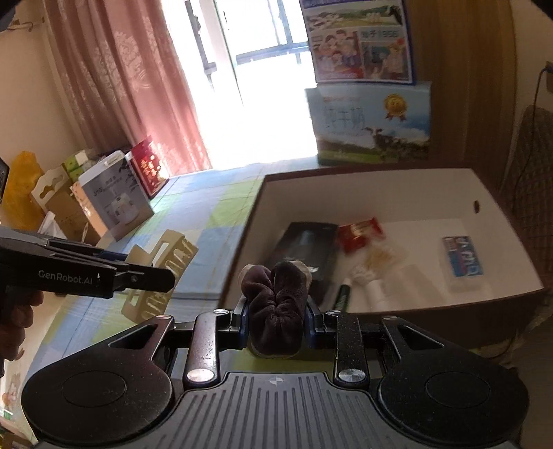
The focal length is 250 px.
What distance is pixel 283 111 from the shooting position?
5.213ft

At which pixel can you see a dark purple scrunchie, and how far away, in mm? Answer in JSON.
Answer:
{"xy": [277, 294], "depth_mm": 128}

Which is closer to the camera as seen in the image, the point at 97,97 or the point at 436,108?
the point at 436,108

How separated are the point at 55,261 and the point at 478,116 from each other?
900 millimetres

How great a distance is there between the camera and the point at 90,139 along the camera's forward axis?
1534mm

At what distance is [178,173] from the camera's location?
171.4cm

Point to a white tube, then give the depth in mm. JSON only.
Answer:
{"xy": [373, 288], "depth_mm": 313}

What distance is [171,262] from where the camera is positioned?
7.94 inches

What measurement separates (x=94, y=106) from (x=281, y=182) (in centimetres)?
190.3

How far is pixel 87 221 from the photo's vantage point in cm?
106.9

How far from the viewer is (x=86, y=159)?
1.203 metres

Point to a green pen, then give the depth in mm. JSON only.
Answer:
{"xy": [342, 294], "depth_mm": 334}

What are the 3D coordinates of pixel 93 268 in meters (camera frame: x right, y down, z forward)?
(-0.099, 0.016, 0.114)

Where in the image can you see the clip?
[162, 269]

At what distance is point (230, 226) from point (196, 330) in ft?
1.491

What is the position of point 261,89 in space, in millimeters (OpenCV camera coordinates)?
(-94, -982, 1496)

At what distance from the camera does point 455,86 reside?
47.9cm

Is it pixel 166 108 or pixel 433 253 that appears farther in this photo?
pixel 166 108

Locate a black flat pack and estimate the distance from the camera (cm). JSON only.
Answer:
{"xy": [304, 249], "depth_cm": 34.9}

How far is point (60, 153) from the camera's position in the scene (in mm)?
1459

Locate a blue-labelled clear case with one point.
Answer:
(461,257)

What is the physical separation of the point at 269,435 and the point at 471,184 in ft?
1.442

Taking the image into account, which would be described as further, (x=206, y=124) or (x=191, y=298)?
(x=206, y=124)
